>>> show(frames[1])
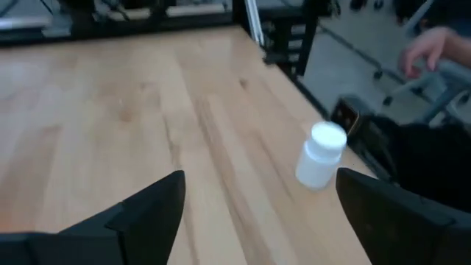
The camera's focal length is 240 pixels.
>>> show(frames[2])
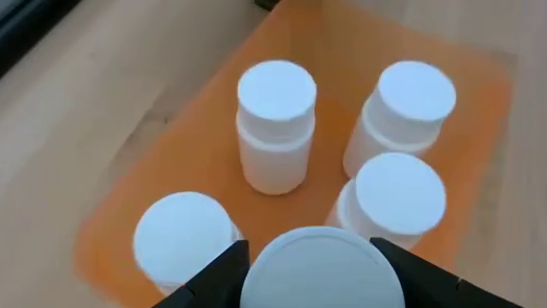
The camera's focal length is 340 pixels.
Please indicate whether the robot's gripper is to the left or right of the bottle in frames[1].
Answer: Left.
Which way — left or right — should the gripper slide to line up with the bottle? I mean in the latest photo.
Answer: Left.
